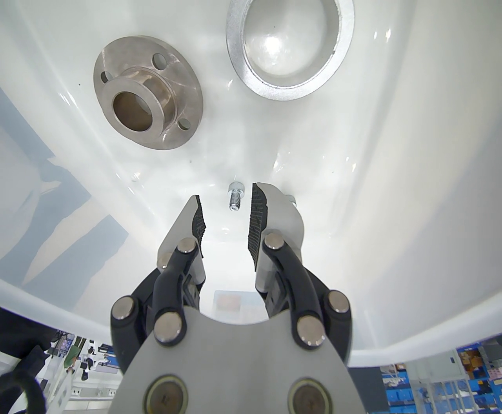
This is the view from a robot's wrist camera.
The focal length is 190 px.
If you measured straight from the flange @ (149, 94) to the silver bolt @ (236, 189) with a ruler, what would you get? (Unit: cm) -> roughly 8 cm
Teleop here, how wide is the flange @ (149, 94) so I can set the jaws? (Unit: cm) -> roughly 5 cm
